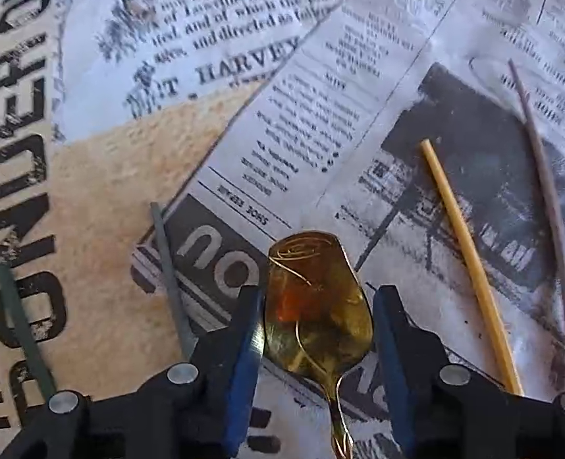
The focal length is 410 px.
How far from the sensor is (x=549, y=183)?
0.458 feet

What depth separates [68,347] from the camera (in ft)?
0.439

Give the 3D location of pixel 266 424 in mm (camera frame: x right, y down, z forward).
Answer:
(-7, 66, 126)

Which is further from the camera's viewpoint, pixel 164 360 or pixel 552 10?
pixel 552 10

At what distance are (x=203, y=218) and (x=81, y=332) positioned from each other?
6.4cm

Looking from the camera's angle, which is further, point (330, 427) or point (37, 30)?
point (37, 30)

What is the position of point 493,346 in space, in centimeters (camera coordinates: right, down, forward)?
(7.4, 4.3, 12.6)

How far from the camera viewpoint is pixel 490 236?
13.8cm

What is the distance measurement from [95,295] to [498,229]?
0.502 ft

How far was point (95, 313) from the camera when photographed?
0.137m

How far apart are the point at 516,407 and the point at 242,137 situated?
0.129m

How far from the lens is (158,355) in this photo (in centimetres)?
13.3

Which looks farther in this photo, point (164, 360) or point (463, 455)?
point (164, 360)

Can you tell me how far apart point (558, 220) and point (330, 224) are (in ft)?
0.305

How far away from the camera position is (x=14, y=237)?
145mm

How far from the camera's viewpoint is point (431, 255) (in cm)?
13.6

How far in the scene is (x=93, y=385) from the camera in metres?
0.130
